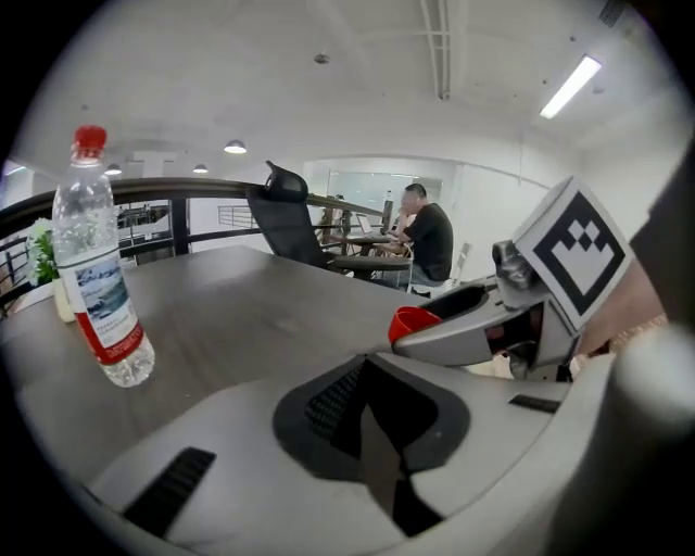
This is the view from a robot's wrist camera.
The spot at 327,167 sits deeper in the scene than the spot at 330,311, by 384.4 centimeters.
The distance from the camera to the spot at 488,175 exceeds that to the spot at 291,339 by 188.3 centimeters.
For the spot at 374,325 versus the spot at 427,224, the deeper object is the spot at 427,224.
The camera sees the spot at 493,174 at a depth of 201.7 centimeters.
